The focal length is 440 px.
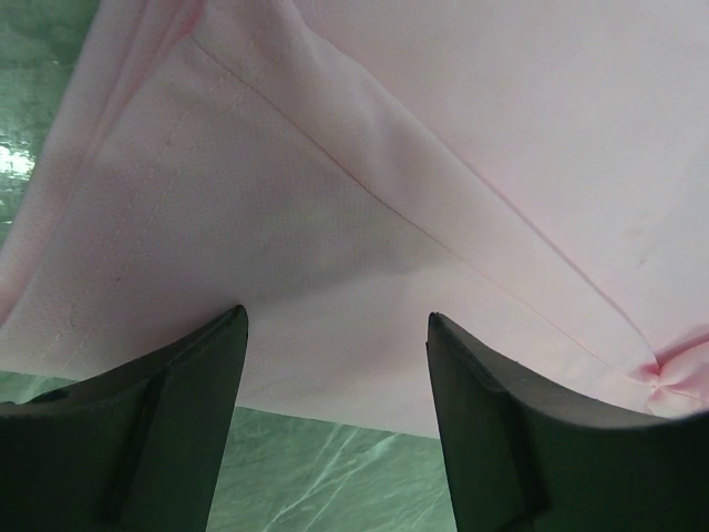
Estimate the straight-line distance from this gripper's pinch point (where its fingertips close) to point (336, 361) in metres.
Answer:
0.04

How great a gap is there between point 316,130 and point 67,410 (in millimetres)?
95

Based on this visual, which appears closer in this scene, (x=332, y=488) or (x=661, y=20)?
(x=661, y=20)

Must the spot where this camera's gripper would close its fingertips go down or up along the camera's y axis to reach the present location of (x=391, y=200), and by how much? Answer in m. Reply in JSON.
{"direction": "up", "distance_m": 0.042}

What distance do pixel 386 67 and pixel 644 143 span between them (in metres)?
0.14

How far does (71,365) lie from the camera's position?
5.36 inches

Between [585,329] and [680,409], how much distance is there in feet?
0.77

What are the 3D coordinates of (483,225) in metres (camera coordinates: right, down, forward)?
(0.054, -0.018, 0.179)

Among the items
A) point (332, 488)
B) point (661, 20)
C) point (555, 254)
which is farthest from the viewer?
point (332, 488)

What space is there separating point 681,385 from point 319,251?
0.39m

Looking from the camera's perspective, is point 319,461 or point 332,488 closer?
point 319,461

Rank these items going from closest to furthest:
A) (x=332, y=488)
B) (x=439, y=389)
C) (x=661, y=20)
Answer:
(x=439, y=389) < (x=661, y=20) < (x=332, y=488)

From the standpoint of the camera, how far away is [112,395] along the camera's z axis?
0.248ft

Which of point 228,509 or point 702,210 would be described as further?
point 702,210

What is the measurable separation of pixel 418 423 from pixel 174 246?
174mm

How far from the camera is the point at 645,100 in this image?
0.18 m

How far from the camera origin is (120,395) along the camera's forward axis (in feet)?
0.25

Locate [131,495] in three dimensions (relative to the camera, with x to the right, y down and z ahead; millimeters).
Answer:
(-39, 39, 75)

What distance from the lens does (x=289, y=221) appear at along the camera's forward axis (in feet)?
0.46

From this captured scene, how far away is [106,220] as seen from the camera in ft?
0.38

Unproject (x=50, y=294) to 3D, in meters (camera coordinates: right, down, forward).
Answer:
(-0.086, 0.007, 0.122)

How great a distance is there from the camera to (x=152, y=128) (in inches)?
4.30

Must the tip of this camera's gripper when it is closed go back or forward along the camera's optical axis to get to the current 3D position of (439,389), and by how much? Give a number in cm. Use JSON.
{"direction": "back", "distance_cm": 2.0}

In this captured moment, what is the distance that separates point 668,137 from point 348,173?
0.527ft

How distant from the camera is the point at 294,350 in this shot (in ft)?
0.57

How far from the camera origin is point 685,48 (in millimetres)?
171

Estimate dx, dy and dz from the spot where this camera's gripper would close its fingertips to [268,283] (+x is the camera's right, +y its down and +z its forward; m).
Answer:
(-0.023, -0.013, 0.000)
